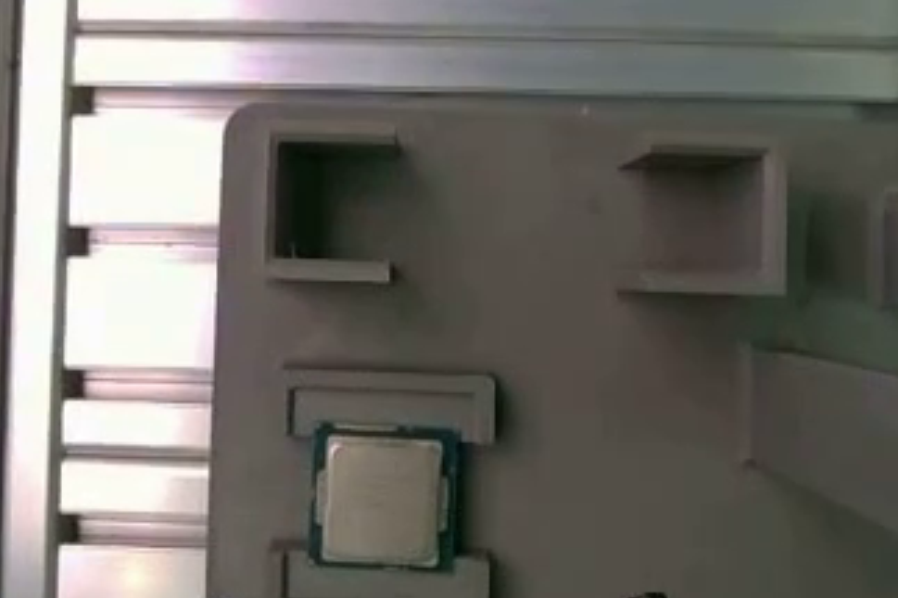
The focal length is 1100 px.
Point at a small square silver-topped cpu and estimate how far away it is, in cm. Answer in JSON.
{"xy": [382, 513], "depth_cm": 28.3}
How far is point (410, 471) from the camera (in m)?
0.283
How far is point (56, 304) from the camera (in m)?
0.309
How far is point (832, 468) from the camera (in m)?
0.237
